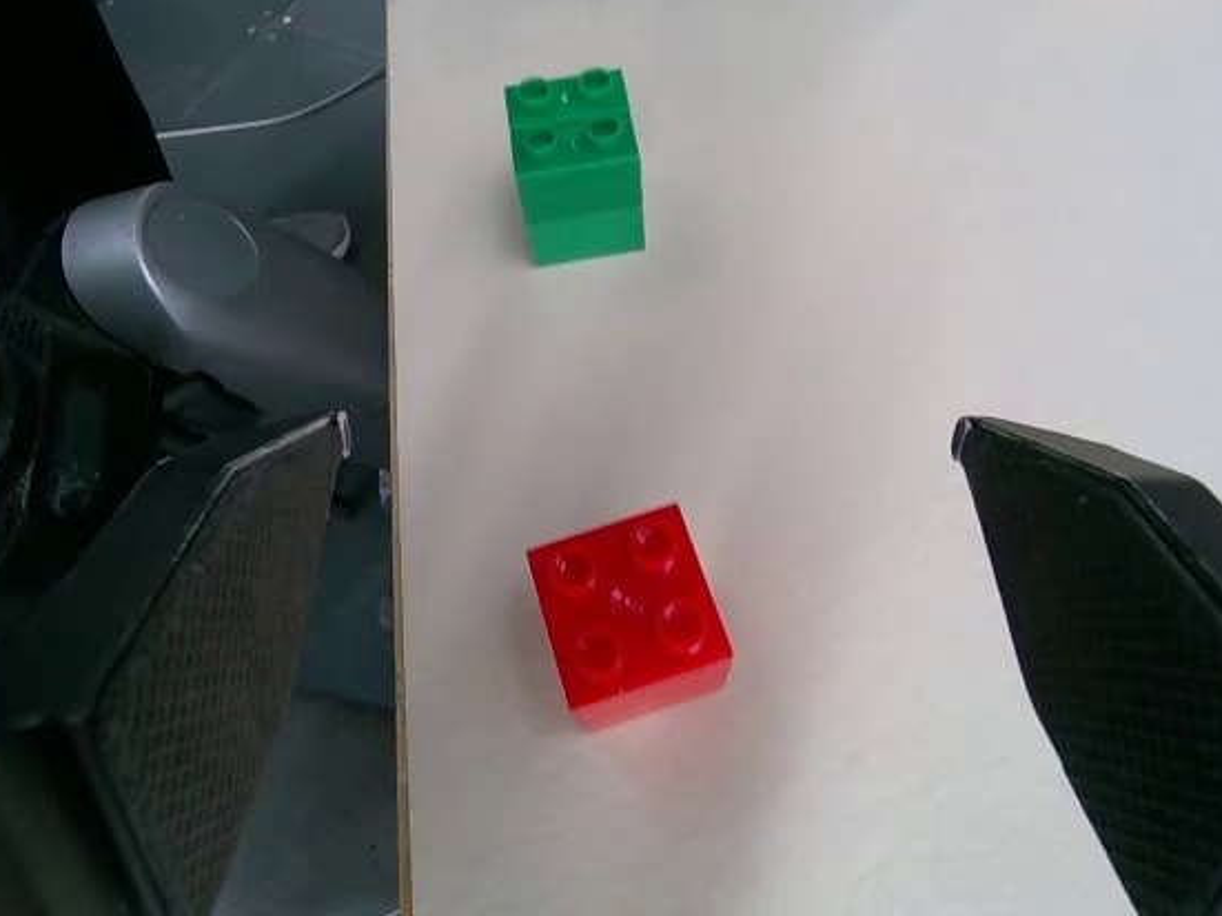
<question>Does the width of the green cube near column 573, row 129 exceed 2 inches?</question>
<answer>No.</answer>
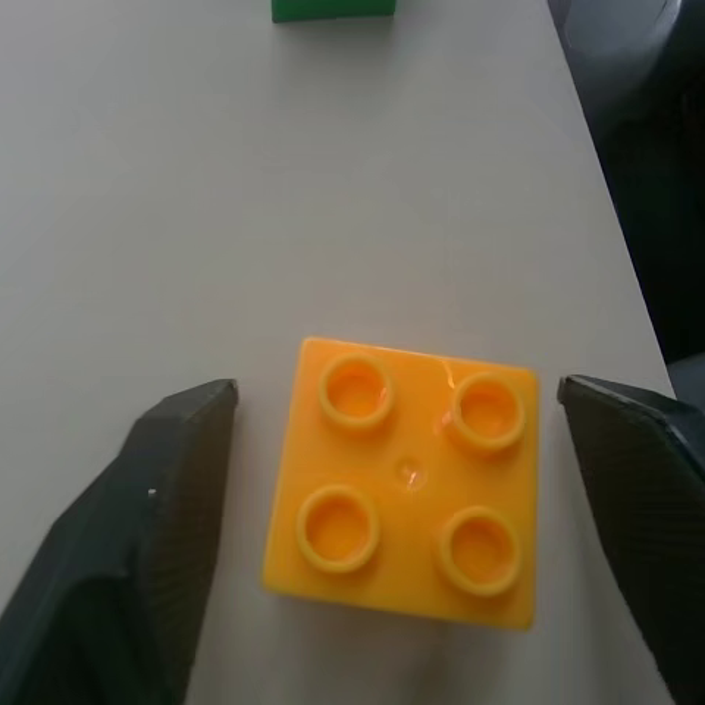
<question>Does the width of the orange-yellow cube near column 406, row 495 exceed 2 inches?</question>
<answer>No.</answer>
